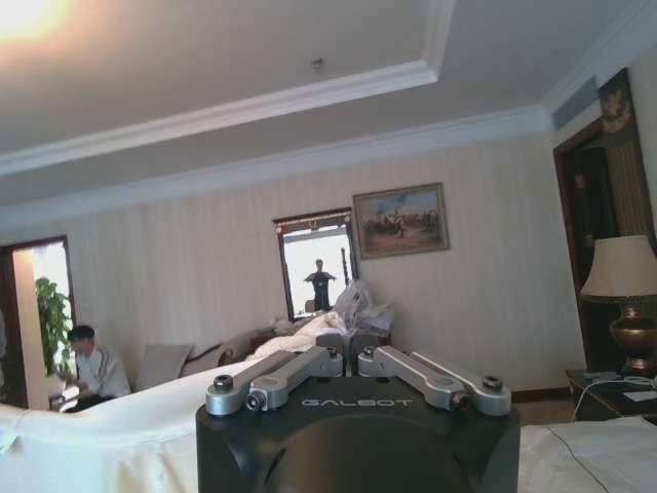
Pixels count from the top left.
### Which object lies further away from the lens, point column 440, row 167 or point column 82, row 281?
Point column 82, row 281

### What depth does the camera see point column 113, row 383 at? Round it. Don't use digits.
Three hundred forty-three centimetres

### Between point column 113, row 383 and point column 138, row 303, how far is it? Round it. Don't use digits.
Ninety-two centimetres

